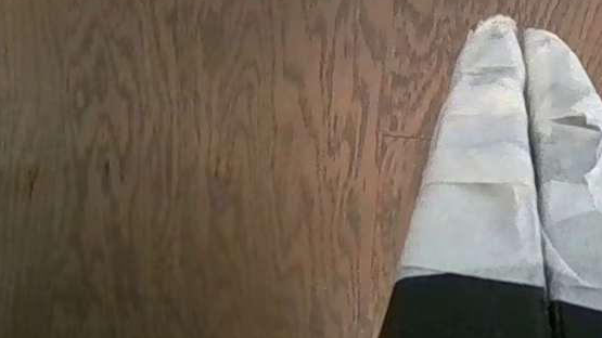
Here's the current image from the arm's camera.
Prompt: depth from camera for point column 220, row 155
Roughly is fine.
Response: 61cm.

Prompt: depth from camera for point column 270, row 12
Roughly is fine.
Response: 58cm.

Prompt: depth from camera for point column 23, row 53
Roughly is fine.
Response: 63cm.

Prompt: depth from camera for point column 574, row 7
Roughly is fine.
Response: 54cm.

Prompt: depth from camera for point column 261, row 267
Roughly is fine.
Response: 62cm.

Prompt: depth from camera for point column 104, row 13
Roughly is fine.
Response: 61cm.

